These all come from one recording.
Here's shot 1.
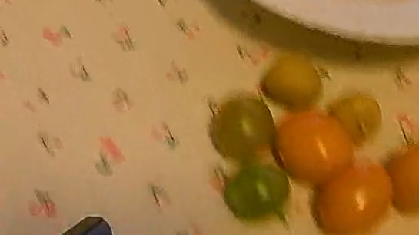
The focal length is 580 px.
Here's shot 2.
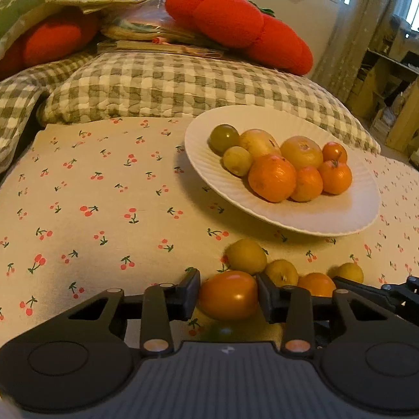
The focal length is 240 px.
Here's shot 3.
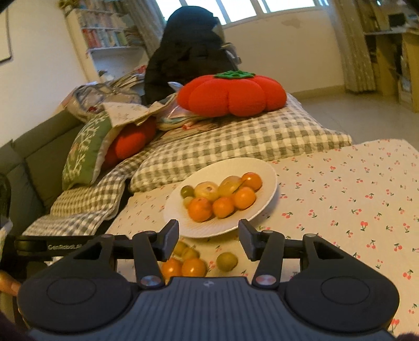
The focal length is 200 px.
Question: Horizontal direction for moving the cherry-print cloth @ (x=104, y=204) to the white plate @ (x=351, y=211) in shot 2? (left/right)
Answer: Right.

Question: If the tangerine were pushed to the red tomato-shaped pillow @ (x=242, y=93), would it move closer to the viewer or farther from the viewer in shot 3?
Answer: Farther.

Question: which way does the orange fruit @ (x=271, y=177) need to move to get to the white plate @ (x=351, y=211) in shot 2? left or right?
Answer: Right.

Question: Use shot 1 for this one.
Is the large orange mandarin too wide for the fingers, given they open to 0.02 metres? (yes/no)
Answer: Yes.

